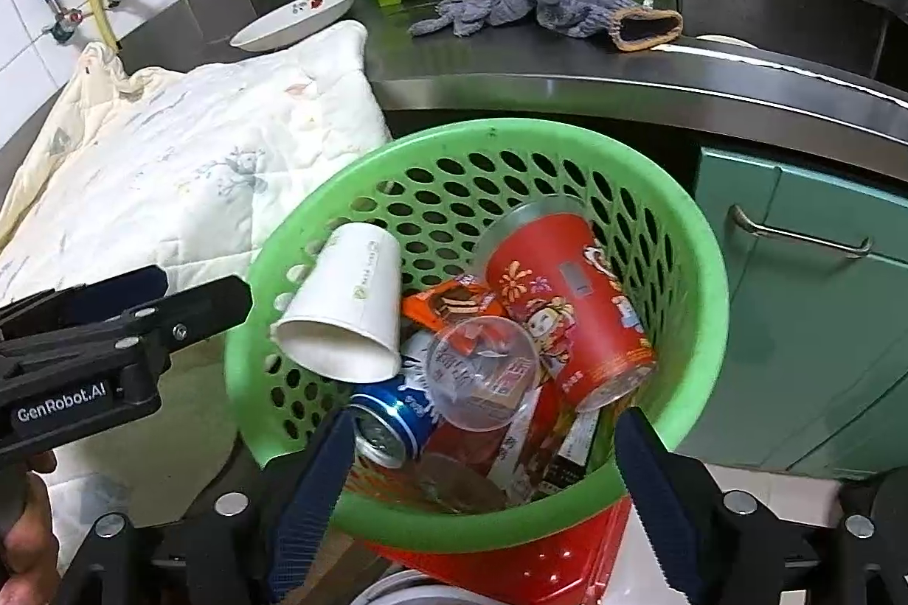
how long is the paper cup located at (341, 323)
0.095m
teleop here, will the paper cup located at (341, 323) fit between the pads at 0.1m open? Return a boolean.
True
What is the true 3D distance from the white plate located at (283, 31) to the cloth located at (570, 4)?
0.339m
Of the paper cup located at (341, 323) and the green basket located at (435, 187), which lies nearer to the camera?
The paper cup
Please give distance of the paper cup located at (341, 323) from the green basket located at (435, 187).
0.146m
